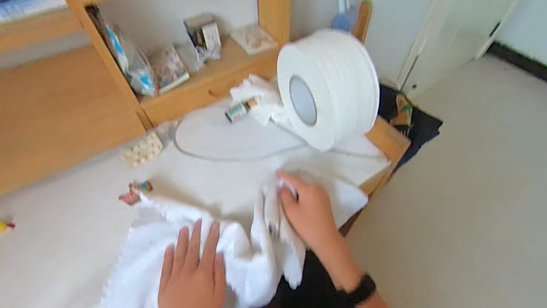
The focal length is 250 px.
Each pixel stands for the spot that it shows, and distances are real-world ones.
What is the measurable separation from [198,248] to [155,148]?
25.9 cm

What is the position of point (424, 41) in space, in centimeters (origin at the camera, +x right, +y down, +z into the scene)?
(74.5, -55.3, 125.5)

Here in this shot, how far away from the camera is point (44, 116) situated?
0.501 metres

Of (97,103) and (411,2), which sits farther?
(411,2)

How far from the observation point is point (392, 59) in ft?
4.417

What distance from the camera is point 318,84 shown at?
42.5 cm

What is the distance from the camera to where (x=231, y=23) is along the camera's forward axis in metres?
0.726

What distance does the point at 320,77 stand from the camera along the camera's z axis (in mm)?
412

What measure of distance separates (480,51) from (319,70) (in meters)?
2.090

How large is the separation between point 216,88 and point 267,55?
0.524 feet

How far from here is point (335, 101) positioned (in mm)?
410

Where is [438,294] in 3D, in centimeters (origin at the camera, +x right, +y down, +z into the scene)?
(78.4, 66.5, 120.8)

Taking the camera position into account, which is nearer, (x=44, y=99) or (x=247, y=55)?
(x=44, y=99)

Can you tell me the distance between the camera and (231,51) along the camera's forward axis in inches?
25.46

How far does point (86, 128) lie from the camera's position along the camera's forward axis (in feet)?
1.734

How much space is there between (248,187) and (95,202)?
295mm

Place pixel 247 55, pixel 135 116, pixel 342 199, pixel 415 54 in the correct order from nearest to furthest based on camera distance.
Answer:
1. pixel 342 199
2. pixel 135 116
3. pixel 247 55
4. pixel 415 54

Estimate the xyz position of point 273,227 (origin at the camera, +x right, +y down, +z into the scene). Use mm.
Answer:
(0, 116, 402)

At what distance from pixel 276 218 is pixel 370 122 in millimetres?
246

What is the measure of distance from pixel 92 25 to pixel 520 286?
6.048 feet

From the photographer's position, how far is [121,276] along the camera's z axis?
40.6 centimetres

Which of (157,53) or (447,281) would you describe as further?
(447,281)

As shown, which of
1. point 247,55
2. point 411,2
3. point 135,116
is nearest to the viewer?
point 135,116
